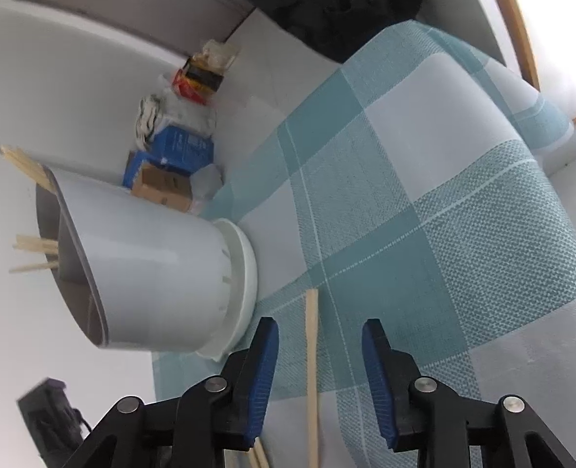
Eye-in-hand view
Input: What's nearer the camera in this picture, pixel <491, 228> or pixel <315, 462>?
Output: pixel <491, 228>
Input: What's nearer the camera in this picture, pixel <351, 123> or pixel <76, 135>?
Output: pixel <351, 123>
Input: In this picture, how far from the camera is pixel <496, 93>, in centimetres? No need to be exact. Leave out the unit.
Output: 19
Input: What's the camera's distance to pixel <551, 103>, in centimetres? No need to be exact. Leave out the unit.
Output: 20
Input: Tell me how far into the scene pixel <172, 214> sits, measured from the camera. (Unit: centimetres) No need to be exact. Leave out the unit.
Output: 20
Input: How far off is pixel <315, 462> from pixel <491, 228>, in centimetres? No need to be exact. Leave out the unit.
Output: 15
